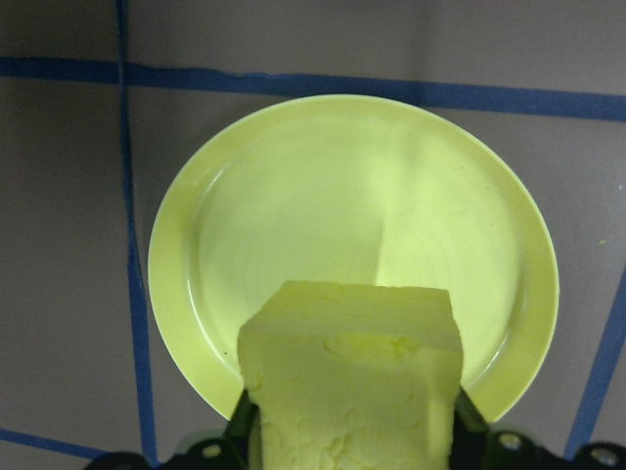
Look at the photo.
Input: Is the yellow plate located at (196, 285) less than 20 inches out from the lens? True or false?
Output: true
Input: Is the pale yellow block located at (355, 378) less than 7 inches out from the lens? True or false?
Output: true
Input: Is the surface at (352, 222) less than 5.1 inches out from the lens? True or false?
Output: false
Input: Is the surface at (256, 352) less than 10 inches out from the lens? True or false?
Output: true
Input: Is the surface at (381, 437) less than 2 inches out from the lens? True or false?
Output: false
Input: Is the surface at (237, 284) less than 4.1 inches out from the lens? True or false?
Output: false
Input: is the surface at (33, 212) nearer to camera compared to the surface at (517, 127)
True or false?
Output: false
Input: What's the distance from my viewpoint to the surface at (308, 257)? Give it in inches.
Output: The camera's distance to the surface at (308, 257) comes out to 8.8 inches.
